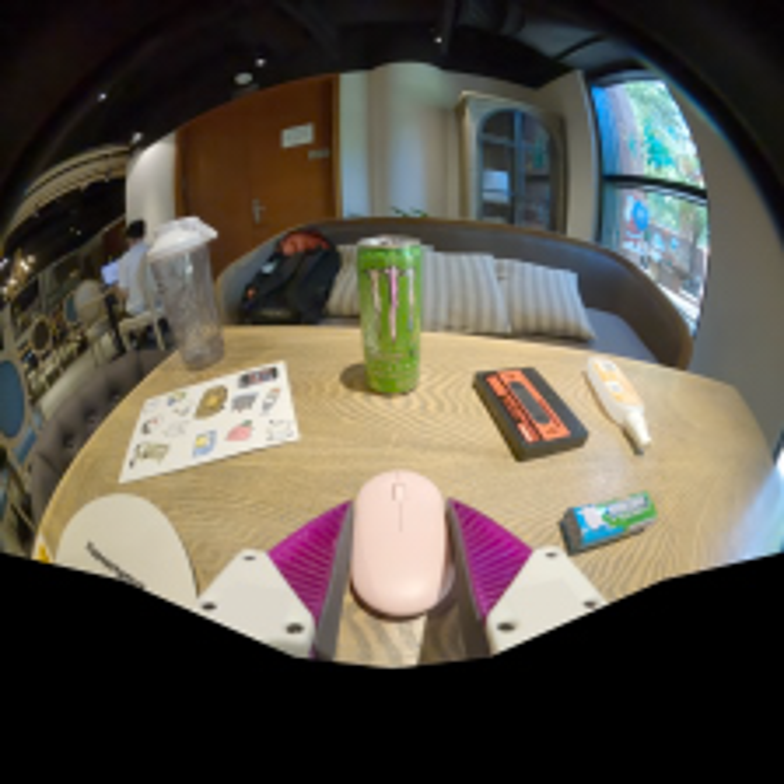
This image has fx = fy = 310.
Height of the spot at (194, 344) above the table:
4 centimeters
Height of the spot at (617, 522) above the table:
2 centimeters
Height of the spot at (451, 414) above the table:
0 centimeters
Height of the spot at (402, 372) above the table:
3 centimeters
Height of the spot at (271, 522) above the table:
0 centimeters
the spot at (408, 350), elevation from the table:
5 centimeters
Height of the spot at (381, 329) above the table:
7 centimeters
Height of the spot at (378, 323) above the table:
8 centimeters
